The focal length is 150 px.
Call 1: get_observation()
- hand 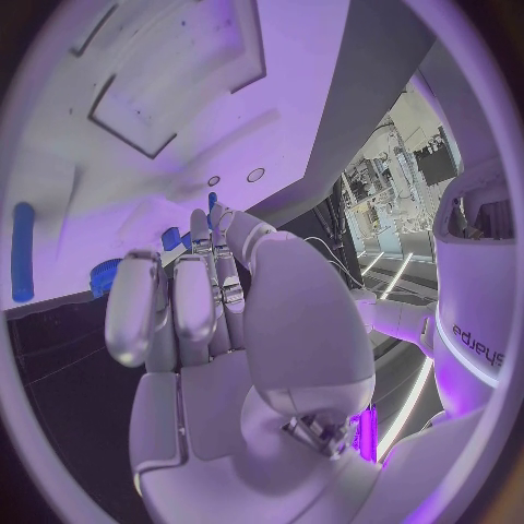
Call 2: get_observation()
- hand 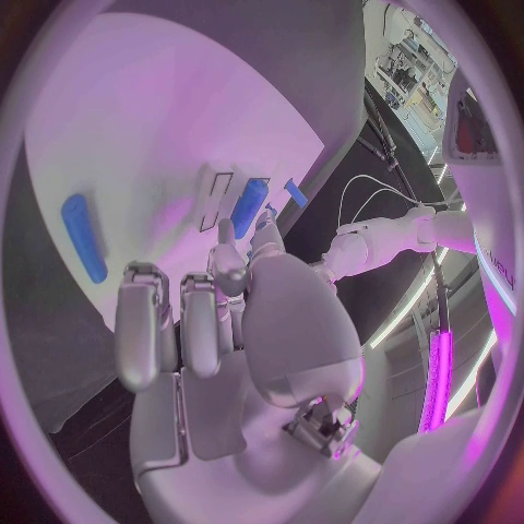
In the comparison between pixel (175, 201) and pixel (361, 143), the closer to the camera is pixel (175, 201).
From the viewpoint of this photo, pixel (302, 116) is 14 centimetres away.
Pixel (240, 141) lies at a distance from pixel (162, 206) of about 8 centimetres.
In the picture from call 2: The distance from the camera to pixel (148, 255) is 11 centimetres.
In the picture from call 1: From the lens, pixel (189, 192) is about 13 centimetres away.
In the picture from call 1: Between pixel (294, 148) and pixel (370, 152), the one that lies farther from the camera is pixel (370, 152).
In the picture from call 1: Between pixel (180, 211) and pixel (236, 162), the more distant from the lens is pixel (180, 211).
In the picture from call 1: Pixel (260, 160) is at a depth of 14 centimetres.
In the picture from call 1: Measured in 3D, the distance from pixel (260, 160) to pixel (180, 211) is 10 centimetres.
